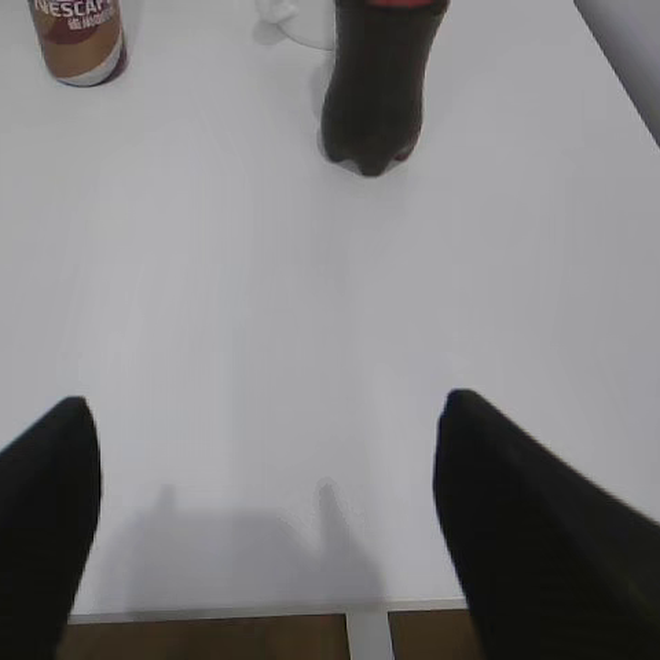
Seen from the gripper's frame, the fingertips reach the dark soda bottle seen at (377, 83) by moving 2.4 inches right, 1.3 inches up and 10.6 inches forward.
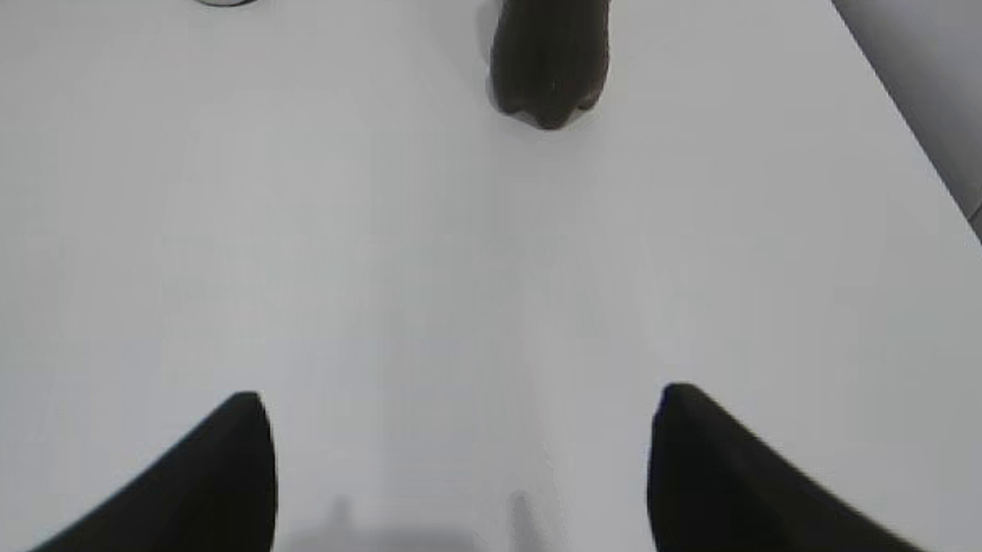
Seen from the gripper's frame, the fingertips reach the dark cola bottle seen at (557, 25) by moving 1.8 inches right, 1.2 inches up and 10.7 inches forward.
